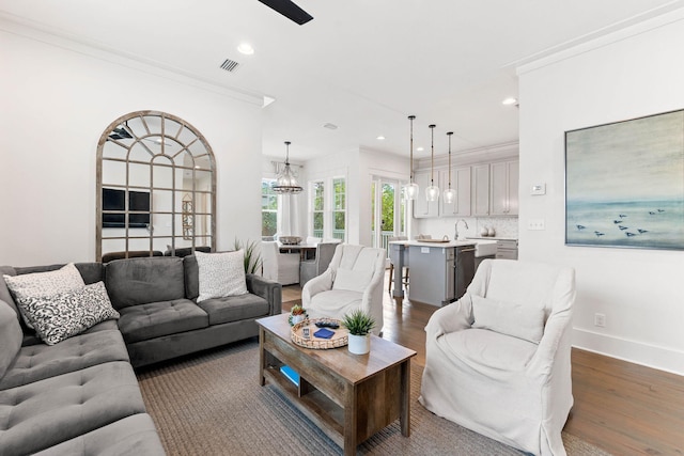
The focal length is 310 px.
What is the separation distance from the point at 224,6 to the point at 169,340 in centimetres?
272

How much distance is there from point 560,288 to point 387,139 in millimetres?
4756

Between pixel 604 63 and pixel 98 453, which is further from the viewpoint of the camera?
pixel 604 63

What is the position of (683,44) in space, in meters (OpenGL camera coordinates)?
(2.71, 1.46, -2.47)

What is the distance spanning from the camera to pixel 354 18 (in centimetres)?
257

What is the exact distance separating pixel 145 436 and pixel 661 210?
374cm

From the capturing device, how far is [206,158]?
3.80 meters

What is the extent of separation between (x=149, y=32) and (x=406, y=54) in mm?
2413

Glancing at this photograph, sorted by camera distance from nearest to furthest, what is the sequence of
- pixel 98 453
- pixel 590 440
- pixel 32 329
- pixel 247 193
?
1. pixel 98 453
2. pixel 590 440
3. pixel 32 329
4. pixel 247 193

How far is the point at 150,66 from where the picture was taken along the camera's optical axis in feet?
11.0

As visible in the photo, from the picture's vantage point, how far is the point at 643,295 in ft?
8.73

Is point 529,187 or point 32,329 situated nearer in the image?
point 32,329

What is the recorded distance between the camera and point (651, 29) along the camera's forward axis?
2586 mm

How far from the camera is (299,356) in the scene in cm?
194

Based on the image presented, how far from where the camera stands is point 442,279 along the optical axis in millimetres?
4516

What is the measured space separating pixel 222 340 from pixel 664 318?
378cm

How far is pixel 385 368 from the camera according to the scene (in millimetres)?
1635

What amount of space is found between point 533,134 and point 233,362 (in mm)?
3707

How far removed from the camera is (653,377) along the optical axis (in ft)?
8.05

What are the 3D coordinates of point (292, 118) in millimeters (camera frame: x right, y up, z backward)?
(-804, 1781, -5031)

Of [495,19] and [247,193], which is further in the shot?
[247,193]

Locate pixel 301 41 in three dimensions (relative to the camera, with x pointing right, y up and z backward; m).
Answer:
(-0.37, 1.74, -2.89)

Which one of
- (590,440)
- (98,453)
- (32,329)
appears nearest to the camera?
(98,453)
